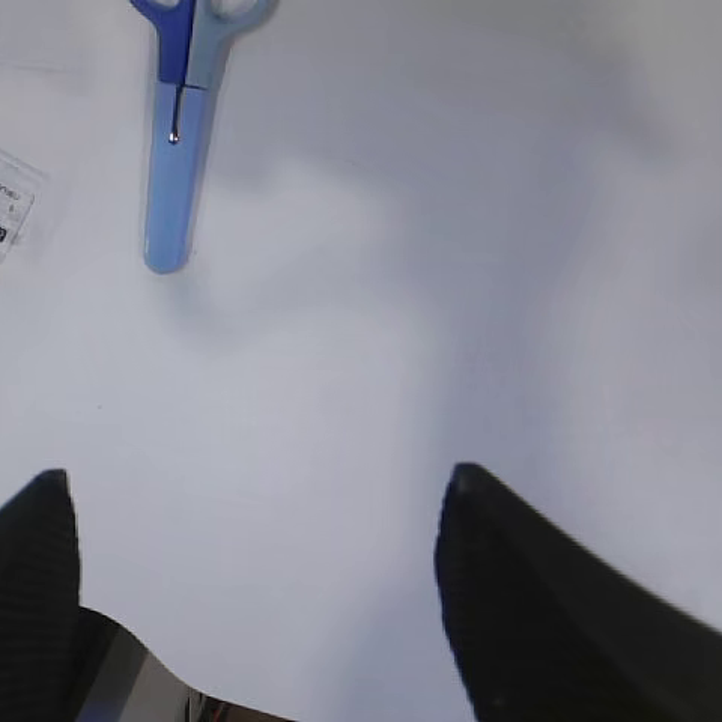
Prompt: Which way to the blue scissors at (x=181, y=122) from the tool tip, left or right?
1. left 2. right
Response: 1

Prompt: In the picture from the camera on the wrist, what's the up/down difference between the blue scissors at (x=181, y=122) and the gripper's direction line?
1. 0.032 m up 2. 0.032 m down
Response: 1

